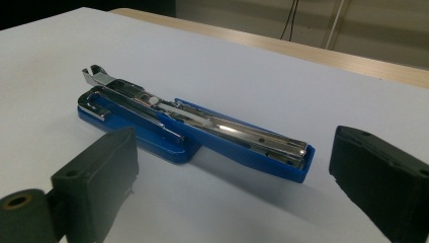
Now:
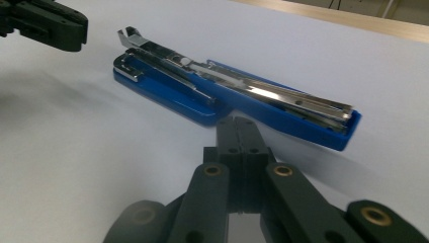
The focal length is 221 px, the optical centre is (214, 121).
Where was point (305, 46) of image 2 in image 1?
[264, 78]
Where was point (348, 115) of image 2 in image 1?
[304, 151]
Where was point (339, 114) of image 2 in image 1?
[296, 150]
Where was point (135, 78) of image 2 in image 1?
[101, 117]
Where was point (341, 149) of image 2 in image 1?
[301, 181]
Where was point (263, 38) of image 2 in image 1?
[226, 71]
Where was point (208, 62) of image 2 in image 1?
[176, 101]
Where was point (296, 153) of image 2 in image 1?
[263, 184]
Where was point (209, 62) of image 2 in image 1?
[177, 101]
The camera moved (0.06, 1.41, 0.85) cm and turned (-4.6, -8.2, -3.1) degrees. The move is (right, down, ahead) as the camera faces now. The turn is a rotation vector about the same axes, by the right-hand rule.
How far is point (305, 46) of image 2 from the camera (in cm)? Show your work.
Same point in image 1: (264, 78)
Lens distortion: small
With the camera's turn undone = (264, 78) rotated by (4.6, 8.2, 3.1) degrees = (303, 61)
Disparity in y = 61 - 46 = 15 px
Pixels from centre = 61 - 121 = -60 px
Depth = (focal length * move down - pixels from centre * move ahead) / disparity = (221 * 1.41 - (-60) * 0.85) / 15 = (311.61 - (-51)) / 15 = 362.61 / 15 = 24.2 cm
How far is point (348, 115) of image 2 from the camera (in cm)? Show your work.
Same point in image 1: (304, 151)
Lens distortion: small
With the camera's turn undone = (304, 151) rotated by (4.6, 8.2, 3.1) degrees = (341, 141)
Disparity in y = 141 - 115 = 26 px
Pixels from centre = 141 - 121 = 20 px
Depth = (focal length * move down - pixels from centre * move ahead) / disparity = (221 * 1.41 - 20 * 0.85) / 26 = (311.61 - 17) / 26 = 294.61 / 26 = 11.3 cm
